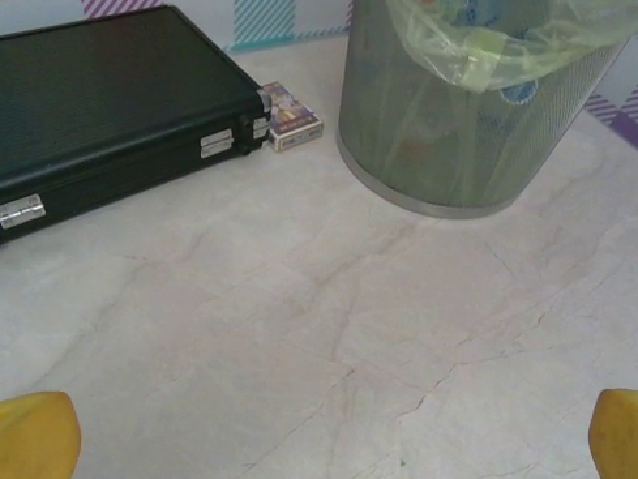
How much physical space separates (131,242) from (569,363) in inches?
14.66

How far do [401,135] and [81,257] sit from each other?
0.926 feet

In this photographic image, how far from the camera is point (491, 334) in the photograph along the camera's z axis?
16.47 inches

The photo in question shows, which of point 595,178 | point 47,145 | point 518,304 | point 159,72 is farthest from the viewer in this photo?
point 595,178

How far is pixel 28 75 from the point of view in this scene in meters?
0.450

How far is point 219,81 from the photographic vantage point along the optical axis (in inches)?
18.91

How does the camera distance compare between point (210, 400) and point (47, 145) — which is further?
point (47, 145)

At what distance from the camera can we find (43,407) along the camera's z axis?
85 millimetres

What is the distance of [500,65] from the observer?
0.346 meters

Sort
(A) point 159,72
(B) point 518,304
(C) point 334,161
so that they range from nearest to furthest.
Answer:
1. (B) point 518,304
2. (A) point 159,72
3. (C) point 334,161

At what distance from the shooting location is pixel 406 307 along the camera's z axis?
425mm

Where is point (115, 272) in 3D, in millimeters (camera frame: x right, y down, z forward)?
(-161, 26, 409)

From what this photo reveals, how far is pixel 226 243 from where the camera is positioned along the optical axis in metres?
0.442

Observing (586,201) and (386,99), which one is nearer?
(386,99)

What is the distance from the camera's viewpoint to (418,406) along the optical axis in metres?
0.372

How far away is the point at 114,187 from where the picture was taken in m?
0.433

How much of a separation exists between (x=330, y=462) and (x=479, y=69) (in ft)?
0.930

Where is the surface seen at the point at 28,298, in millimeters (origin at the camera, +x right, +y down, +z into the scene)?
(-217, 44, 385)

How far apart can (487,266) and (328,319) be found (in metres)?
0.161

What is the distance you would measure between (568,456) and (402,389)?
0.408 ft

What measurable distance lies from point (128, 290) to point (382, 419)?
0.704 ft

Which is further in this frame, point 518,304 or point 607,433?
point 518,304

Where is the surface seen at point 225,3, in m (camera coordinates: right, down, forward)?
(-0.114, -0.288, 0.618)
